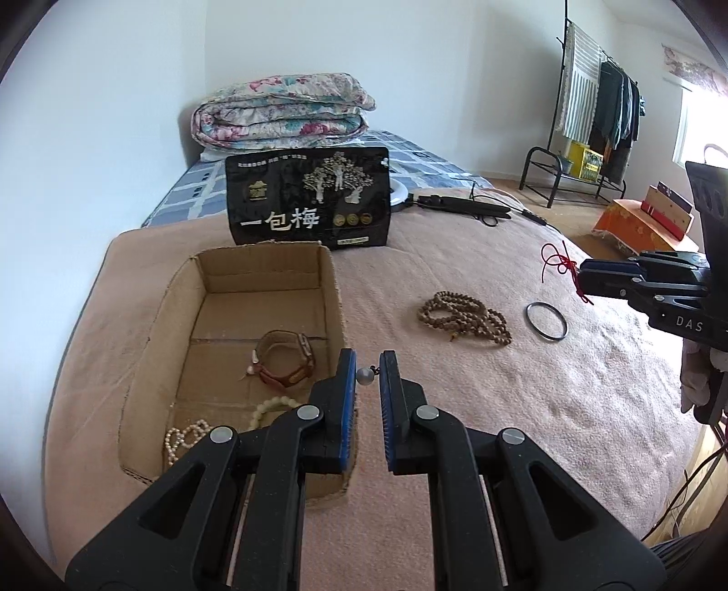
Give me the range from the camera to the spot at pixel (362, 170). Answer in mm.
about 377 mm
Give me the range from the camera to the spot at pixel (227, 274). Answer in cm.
about 31.3 cm
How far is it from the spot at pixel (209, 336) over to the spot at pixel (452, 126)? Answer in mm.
about 1923 mm
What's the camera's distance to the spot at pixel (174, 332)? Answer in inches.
about 9.2 in
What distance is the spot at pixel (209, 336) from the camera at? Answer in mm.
about 268 mm
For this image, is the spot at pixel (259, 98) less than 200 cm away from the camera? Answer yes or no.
yes
